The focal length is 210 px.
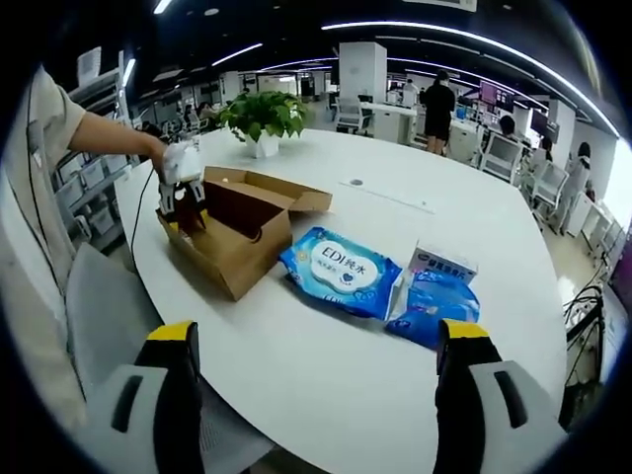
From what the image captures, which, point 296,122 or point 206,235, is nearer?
point 206,235

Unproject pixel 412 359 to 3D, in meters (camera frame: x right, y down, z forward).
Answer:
(0.130, 0.173, 0.224)

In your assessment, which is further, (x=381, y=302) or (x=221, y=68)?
(x=221, y=68)

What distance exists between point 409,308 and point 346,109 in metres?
3.506

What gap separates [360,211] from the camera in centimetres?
49.3

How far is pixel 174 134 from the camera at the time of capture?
14.142 feet

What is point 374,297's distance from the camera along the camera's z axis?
274mm

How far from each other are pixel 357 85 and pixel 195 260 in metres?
5.768

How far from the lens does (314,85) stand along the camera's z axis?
196.79 inches

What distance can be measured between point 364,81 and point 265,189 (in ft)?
17.853

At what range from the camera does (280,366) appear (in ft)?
0.753

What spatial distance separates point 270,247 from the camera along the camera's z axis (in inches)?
13.31

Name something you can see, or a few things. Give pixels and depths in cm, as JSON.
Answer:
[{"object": "white table", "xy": [395, 197], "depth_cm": 54.6}, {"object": "smaller blue pack", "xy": [434, 296], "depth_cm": 23.8}, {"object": "potted plant", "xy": [262, 114], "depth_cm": 67.6}]

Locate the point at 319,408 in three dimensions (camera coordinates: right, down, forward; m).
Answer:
(0.003, 0.211, 0.185)

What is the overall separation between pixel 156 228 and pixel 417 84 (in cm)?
697.8

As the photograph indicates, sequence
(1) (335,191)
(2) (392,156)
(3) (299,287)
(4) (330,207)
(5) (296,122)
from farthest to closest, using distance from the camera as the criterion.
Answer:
(2) (392,156) > (5) (296,122) > (1) (335,191) > (4) (330,207) > (3) (299,287)

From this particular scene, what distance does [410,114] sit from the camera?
8.237 ft

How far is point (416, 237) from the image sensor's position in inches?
16.41
